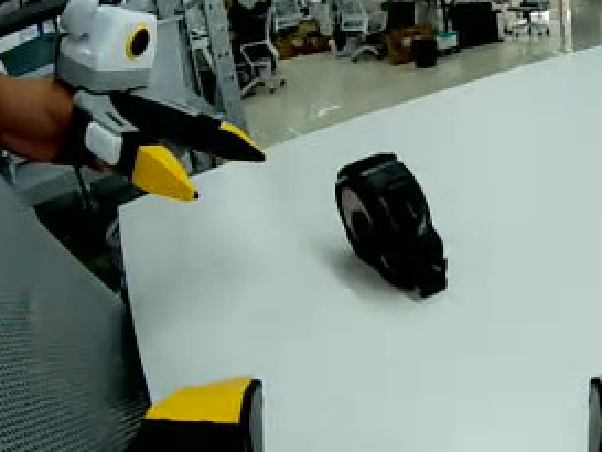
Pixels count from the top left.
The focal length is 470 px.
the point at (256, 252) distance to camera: 0.437 m
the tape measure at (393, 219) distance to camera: 0.312 m
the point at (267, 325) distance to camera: 0.341 m
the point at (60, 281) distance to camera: 0.325 m
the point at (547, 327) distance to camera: 0.259 m
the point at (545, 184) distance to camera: 0.413 m
